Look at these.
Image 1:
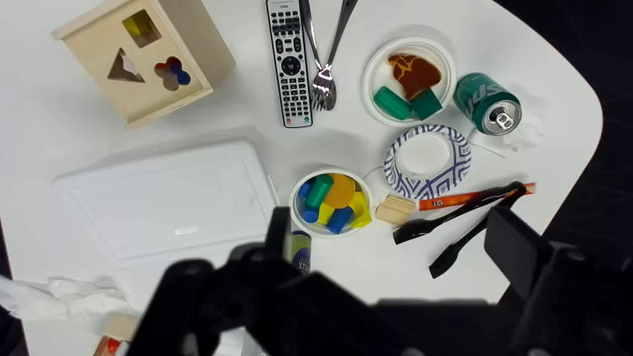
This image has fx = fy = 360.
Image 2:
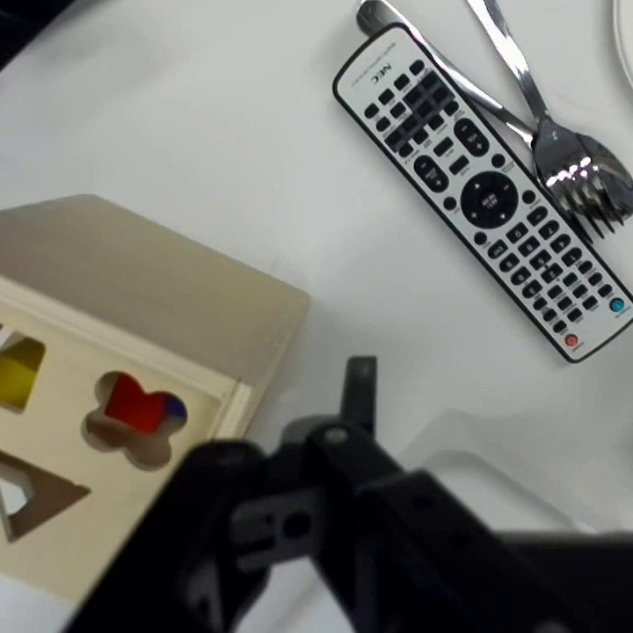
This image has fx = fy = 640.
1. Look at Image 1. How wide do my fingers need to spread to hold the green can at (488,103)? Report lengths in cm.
about 6.5 centimeters
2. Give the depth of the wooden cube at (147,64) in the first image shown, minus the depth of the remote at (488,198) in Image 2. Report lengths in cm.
10.5 centimeters
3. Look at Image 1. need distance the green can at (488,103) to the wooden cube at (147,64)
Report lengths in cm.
about 45.5 centimeters
